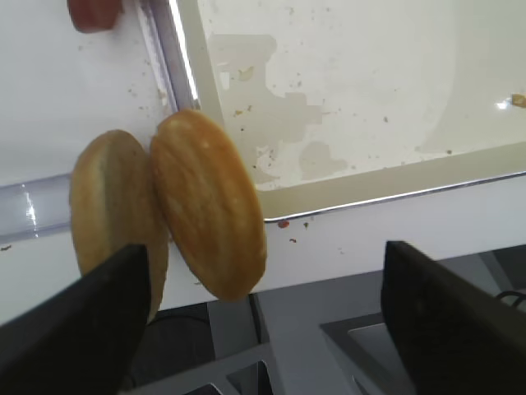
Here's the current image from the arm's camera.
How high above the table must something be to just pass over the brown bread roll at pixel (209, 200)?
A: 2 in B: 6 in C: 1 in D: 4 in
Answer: D: 4 in
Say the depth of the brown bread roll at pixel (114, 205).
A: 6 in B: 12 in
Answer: A: 6 in
